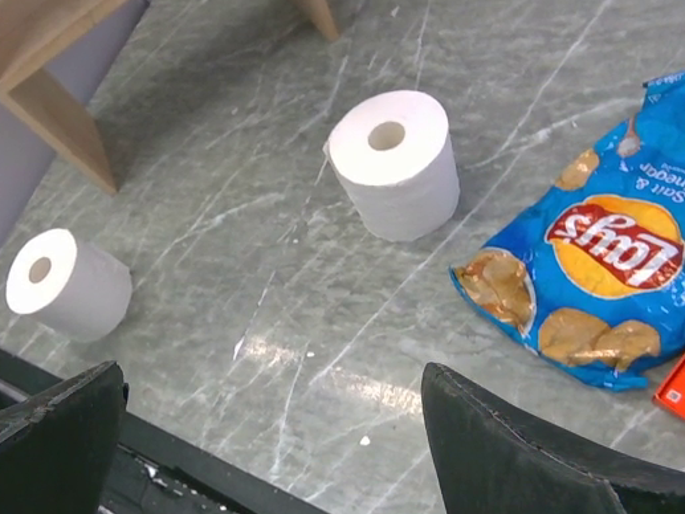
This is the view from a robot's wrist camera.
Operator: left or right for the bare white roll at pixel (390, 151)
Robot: I'd say right.
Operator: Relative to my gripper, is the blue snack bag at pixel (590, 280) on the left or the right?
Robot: From what I can see, right.
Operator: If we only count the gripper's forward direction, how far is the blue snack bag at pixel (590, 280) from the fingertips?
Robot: Looks like 22.3 cm.
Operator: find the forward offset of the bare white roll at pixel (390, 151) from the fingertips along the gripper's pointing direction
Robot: About 33.8 cm, forward only.
